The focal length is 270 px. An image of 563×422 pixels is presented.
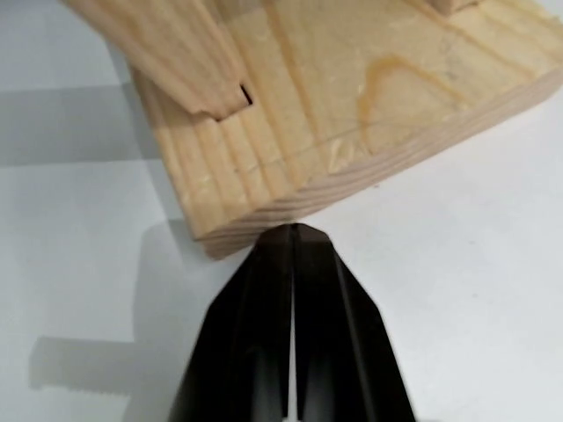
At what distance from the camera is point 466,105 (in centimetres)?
8.8

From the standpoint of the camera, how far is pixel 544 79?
0.095 meters

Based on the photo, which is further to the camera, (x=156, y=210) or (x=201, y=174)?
(x=156, y=210)

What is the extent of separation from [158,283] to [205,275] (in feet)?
0.059

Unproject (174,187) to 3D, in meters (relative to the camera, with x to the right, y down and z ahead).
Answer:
(-0.036, -0.011, 0.085)

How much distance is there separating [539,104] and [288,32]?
11.1 centimetres

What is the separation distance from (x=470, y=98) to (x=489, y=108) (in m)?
0.013

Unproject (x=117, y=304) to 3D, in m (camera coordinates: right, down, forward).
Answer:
(-0.062, 0.030, 0.098)

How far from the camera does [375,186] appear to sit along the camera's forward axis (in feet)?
0.352

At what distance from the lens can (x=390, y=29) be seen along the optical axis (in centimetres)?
9.8

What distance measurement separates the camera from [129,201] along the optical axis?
0.109 metres

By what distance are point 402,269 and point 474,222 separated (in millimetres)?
34

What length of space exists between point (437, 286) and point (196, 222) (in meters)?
0.087

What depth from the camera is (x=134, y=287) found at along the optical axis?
9.9cm

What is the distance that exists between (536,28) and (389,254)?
10.2 centimetres

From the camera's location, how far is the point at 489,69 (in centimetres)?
9.2

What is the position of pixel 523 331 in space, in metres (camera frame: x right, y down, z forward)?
(0.082, 0.037, 0.092)

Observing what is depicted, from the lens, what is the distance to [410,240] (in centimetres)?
10.1

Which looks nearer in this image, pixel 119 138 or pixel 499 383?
pixel 499 383

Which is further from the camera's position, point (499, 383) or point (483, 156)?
point (483, 156)

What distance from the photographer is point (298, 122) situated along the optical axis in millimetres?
88
